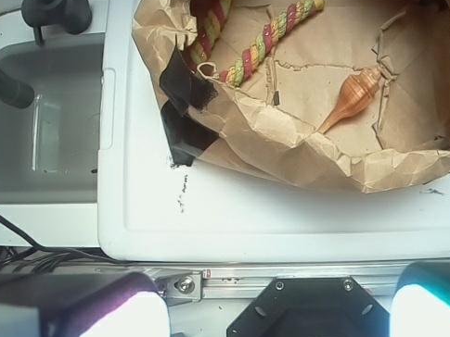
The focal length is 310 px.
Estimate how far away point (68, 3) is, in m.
0.278
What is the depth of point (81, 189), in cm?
29.4
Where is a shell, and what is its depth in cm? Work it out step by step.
Pixel: (353, 95)
Edge pixels: (338, 96), (363, 109)
Span in the image = √((363 - 338)² + (109 - 96)²) = 28 px
Actual span ≈ 2.6 cm
Distance from the camera = focal length · actual span / span in the image = 310 · 2.6 / 28 = 28.8 cm
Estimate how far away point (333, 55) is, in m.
0.300
